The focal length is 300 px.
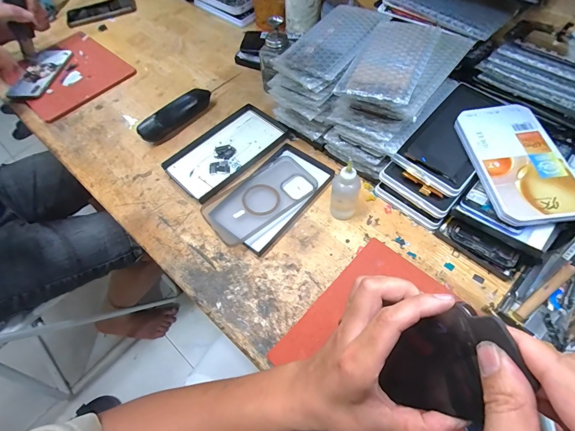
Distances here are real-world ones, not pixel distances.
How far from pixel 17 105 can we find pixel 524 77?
0.826 m

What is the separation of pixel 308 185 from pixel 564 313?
1.125ft

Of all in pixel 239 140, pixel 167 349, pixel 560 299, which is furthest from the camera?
pixel 167 349

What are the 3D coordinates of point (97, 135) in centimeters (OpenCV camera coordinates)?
(-33.0, -13.9, 51.9)

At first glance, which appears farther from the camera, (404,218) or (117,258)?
(117,258)

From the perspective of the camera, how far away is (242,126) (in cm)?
51.8

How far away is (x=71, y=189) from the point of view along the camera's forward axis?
0.737 m

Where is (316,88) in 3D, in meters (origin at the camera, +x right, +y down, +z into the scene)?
(0.038, -0.168, 0.396)

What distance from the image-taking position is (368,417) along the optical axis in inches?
8.92

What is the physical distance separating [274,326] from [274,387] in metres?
0.087

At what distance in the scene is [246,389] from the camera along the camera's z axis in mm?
284

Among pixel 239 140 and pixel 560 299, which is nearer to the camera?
pixel 560 299

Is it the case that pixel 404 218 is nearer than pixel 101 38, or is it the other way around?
pixel 404 218

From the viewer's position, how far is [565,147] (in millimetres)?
384

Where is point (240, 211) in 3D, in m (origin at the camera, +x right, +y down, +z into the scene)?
(-0.066, -0.006, 0.420)

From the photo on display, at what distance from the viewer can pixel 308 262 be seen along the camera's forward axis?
39.5 cm

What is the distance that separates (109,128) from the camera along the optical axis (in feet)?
1.745

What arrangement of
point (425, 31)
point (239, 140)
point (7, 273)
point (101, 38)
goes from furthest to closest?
1. point (101, 38)
2. point (7, 273)
3. point (239, 140)
4. point (425, 31)

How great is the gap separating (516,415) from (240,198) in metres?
0.359

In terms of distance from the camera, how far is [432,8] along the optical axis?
1.345ft

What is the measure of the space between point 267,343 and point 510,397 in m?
0.243

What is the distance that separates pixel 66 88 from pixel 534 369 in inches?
28.15

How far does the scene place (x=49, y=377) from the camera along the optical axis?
35.73 inches
